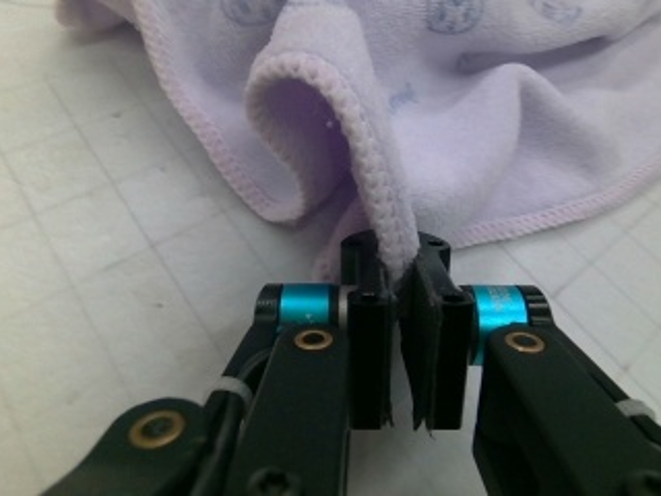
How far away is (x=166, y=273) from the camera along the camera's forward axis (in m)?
0.110

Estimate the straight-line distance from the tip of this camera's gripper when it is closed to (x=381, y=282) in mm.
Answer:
31

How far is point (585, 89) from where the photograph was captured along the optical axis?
0.163m

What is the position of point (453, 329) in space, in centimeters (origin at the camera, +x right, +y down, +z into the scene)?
(2.0, 1.3, 7.3)

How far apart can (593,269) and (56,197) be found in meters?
0.148

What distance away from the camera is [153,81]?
144mm

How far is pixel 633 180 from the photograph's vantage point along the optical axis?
140 millimetres

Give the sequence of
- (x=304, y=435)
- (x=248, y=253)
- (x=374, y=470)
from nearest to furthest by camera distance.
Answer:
1. (x=304, y=435)
2. (x=374, y=470)
3. (x=248, y=253)

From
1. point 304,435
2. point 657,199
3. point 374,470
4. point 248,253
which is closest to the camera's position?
point 304,435

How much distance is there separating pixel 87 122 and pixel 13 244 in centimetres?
4.3

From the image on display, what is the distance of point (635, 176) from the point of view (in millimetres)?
141

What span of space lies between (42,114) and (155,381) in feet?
0.290

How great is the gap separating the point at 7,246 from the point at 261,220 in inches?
2.37

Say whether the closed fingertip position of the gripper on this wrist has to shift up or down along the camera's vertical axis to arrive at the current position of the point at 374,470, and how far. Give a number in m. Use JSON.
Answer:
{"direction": "down", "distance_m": 0.040}

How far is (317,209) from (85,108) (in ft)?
0.266

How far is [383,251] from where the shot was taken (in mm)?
87

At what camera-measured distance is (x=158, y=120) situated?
0.444 ft

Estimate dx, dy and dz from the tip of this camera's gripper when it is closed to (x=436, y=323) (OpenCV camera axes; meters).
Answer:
(0.003, 0.006, -0.039)

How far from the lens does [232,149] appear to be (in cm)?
10.8

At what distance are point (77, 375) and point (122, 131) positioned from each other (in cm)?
7.1

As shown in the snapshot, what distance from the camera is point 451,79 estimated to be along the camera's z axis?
5.90 inches

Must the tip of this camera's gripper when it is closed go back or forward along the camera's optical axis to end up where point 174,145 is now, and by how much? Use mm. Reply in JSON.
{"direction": "forward", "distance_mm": 19}

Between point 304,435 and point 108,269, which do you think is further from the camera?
point 108,269

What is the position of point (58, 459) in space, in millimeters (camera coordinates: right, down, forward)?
(-52, 41, 87)

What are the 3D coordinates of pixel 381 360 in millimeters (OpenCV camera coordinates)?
(9, 19, 76)

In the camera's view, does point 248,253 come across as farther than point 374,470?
Yes

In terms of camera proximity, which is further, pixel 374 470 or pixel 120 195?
pixel 120 195
